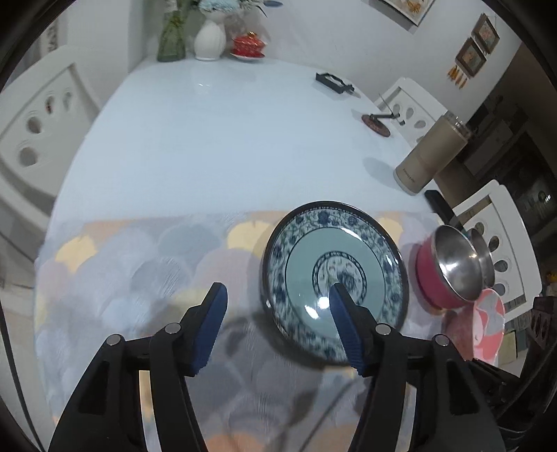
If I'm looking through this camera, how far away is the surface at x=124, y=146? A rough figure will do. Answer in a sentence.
Looking through the camera, the surface at x=124, y=146 is about 23 cm away.

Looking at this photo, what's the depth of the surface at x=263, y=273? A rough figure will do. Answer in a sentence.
The depth of the surface at x=263, y=273 is 18 cm.

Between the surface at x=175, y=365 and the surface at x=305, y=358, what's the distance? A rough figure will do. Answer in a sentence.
Taking depth into account, the surface at x=175, y=365 and the surface at x=305, y=358 are 14 cm apart.

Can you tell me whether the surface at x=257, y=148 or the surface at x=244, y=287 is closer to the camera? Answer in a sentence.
Weighing the surface at x=257, y=148 against the surface at x=244, y=287 for camera distance, the nearer is the surface at x=244, y=287.

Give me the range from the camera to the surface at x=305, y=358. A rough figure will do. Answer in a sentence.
The z-distance from the camera to the surface at x=305, y=358 is 17 cm.

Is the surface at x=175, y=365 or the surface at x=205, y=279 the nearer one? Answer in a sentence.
Weighing the surface at x=175, y=365 against the surface at x=205, y=279 for camera distance, the nearer is the surface at x=175, y=365.

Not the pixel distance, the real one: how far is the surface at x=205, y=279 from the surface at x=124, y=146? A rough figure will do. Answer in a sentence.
Taking depth into account, the surface at x=205, y=279 and the surface at x=124, y=146 are 23 cm apart.

